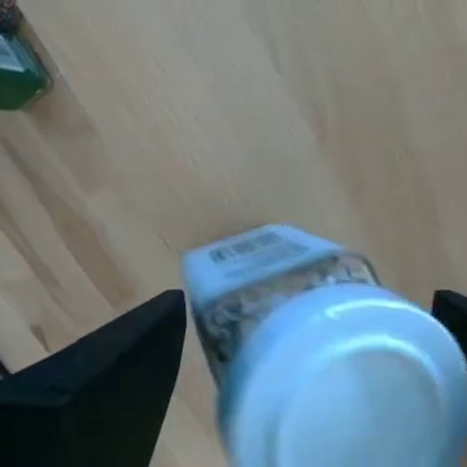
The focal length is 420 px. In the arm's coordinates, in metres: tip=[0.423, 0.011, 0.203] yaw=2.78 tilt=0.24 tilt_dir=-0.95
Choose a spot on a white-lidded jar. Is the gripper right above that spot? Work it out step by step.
White-lidded jar: pixel (339, 369)
Going straight down, the gripper lands at: (312, 306)
Error right in the image ≈ 0.009 m
Error up in the image ≈ 0.008 m (as if seen from straight overhead; perspective puts the point's pixel below the landing spot)
Image right, in the arm's axes = (cos(yaw), sin(yaw)) = (cos(2.78), sin(2.78)) = (-0.935, 0.354)
Image up, in the arm's axes = (-sin(yaw), cos(yaw)) = (-0.354, -0.935)
Move = error right × image right + error up × image up = 0.009 × (-0.935, 0.354) + 0.008 × (-0.354, -0.935) = (-0.011, -0.004) m
Goal = tip + move = (0.423, 0.011) + (-0.011, -0.004) = (0.412, 0.007) m
Length of the move = √((-0.011)² + (-0.004)²) = 0.012 m
Lined up (within 0.02 m)? 0.012 < 0.02, so yes
